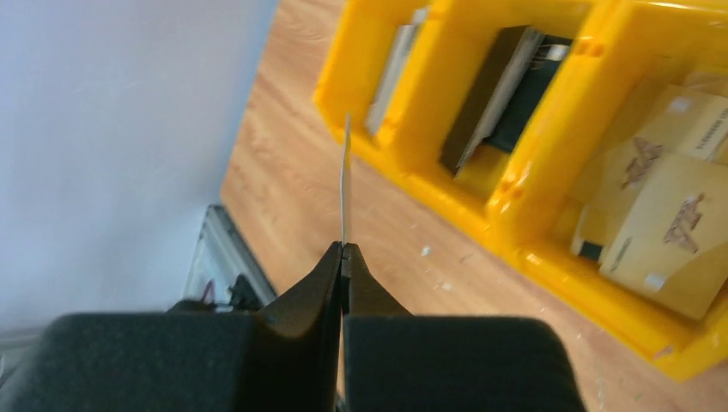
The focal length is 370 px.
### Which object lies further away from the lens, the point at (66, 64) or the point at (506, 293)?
It would be the point at (66, 64).

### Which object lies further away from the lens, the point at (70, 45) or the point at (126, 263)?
It would be the point at (126, 263).

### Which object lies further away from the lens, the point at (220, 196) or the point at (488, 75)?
It would be the point at (220, 196).

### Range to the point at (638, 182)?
Close to 23.0 centimetres.

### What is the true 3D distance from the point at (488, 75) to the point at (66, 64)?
They're about 58.8 centimetres apart.

